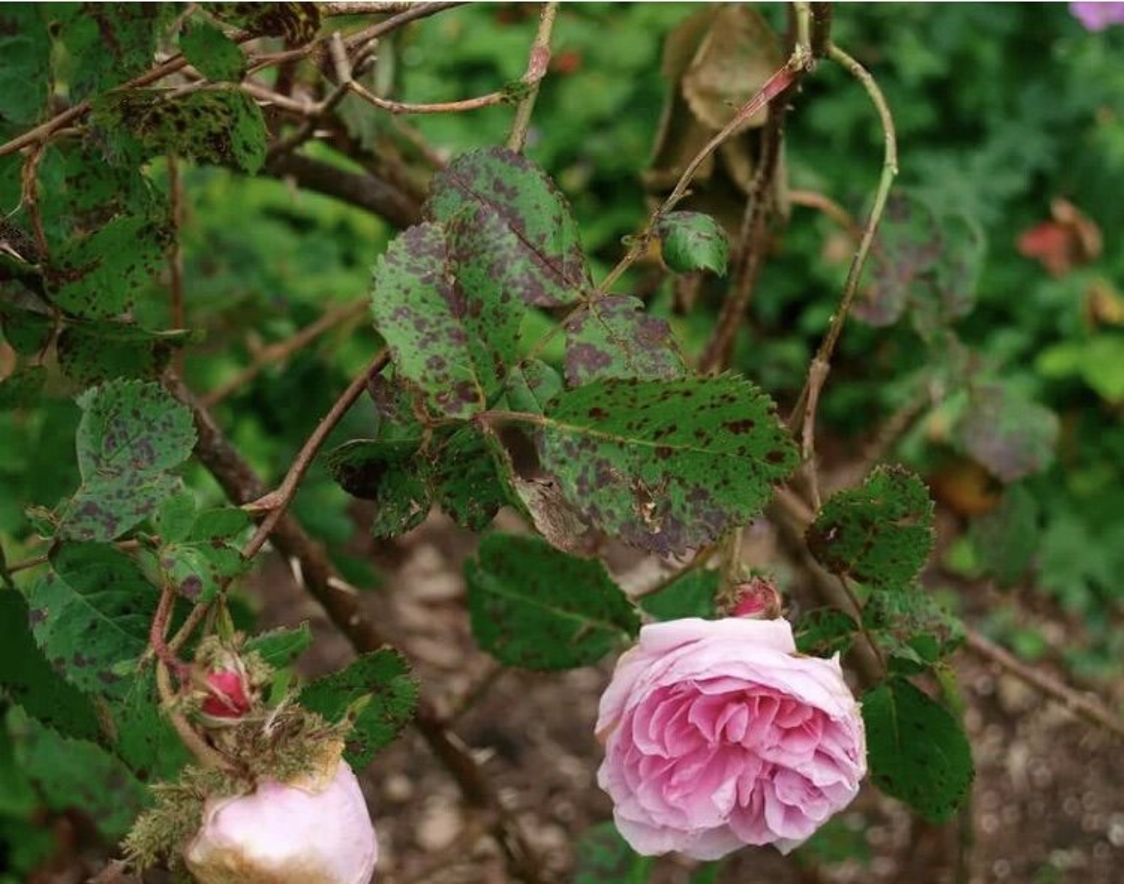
1. How far does the bare twig at (857, 261) lie from the point of view of this shot? Roughly is fine. Spell it out.
five hundred ninety millimetres
2. Next, the distance between the green leaflet at (667, 456) and the bare twig at (857, 261). Roughly is fine. Spell it out.
one hundred twelve millimetres
3. Can you tell how far the green leaflet at (667, 456) is from the camera? Roughly is fine. Spell it out.
five hundred five millimetres
4. The spot at (95, 29) — depth? Roughly is fine. Spell it out.
five hundred seventy-two millimetres
5. From the camera, how far is the pale pink bloom at (726, 737)? Roughly is fine. Spell it out.
five hundred forty-five millimetres
6. Could you estimate how far the brown branch at (309, 456) is from the camera? Roughly is fine. Spell it out.
five hundred nineteen millimetres
7. what depth is the spot at (420, 477) at
Roughly is fine. Spell it out.
five hundred twenty-two millimetres
8. I want to know how far the brown branch at (309, 456) is from the pale pink bloom at (726, 737). Roughly is fine. Spell it out.
one hundred twenty-one millimetres
